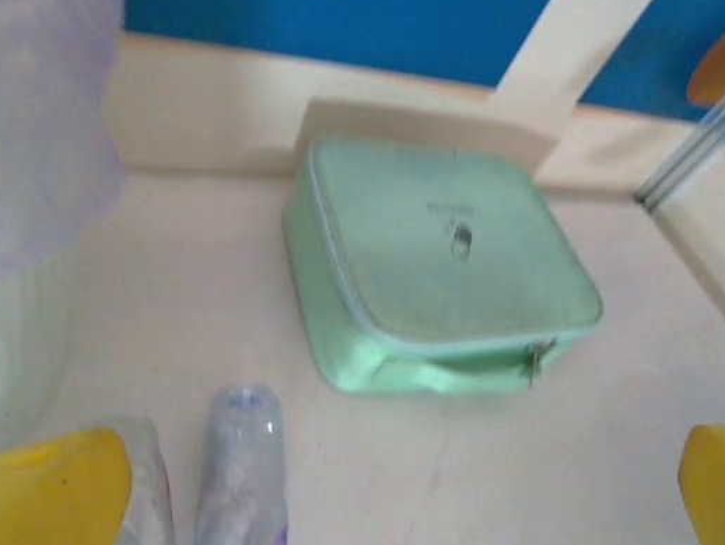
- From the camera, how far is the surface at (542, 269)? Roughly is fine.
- 20 inches
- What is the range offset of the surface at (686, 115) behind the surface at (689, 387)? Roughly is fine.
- 5 inches
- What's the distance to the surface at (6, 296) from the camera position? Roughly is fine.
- 9 inches
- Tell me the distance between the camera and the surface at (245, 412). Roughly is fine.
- 15 inches
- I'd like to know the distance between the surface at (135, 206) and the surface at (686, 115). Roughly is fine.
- 28 inches
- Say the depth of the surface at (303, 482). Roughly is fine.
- 16 inches
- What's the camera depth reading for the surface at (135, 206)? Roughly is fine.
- 20 inches
